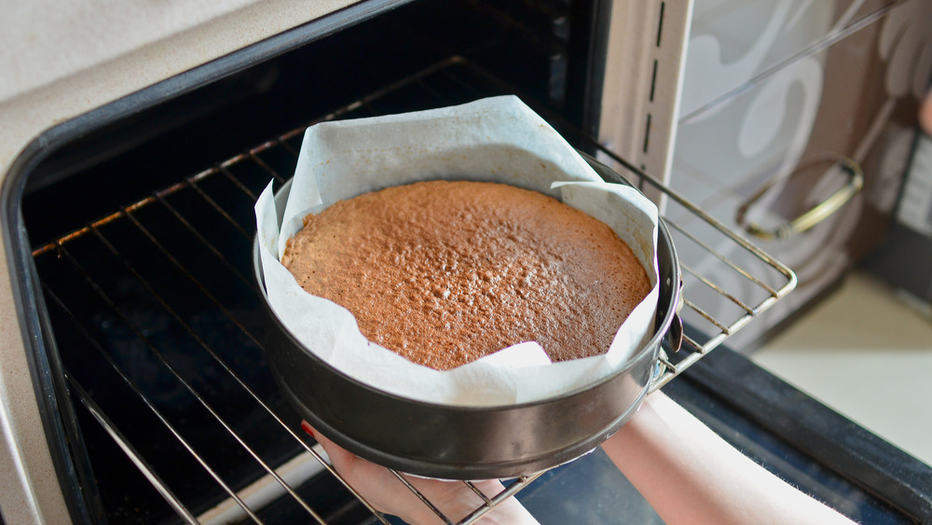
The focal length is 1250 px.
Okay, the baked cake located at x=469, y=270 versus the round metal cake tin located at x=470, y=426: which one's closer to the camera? round metal cake tin
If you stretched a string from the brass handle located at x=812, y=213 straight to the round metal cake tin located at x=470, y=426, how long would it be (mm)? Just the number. 605
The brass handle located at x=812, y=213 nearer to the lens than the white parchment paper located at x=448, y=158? nope
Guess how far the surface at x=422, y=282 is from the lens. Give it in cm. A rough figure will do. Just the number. 74
